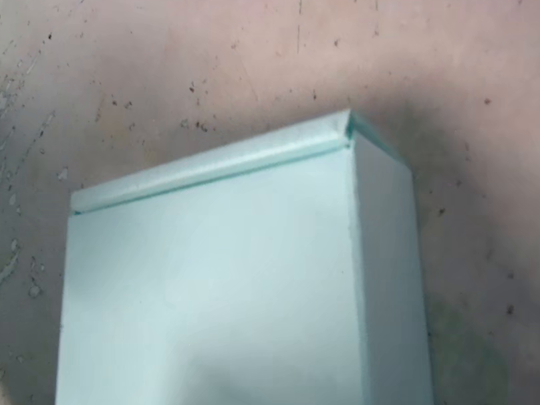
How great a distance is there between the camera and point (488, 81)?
0.12 metres

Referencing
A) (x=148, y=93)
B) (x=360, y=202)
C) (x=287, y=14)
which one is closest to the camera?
(x=360, y=202)

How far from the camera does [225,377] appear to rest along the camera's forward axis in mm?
104

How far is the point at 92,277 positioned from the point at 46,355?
10.3 cm

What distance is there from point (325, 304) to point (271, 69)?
9.9 centimetres

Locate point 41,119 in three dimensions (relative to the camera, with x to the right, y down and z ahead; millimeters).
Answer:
(-129, -43, 253)

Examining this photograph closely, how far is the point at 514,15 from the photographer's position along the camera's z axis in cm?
12.4

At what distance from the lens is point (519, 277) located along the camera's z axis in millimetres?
113

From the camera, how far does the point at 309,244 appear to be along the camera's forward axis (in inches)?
3.91

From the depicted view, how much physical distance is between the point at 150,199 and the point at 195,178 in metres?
0.02

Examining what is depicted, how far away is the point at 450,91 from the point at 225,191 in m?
0.07

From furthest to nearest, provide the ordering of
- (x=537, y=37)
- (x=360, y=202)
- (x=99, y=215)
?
(x=99, y=215), (x=537, y=37), (x=360, y=202)

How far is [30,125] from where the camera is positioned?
0.850 feet

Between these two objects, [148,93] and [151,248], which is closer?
[151,248]

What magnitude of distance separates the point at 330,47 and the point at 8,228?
0.675 ft

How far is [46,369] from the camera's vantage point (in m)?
0.21

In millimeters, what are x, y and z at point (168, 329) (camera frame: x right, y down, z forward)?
(-27, 31, 117)

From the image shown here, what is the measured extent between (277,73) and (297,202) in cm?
7.7

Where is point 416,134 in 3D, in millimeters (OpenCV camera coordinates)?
(43, -18, 133)

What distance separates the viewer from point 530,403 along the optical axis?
0.351ft

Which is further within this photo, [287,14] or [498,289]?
[287,14]

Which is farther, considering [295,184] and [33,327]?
[33,327]

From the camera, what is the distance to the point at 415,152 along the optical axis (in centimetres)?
13.2
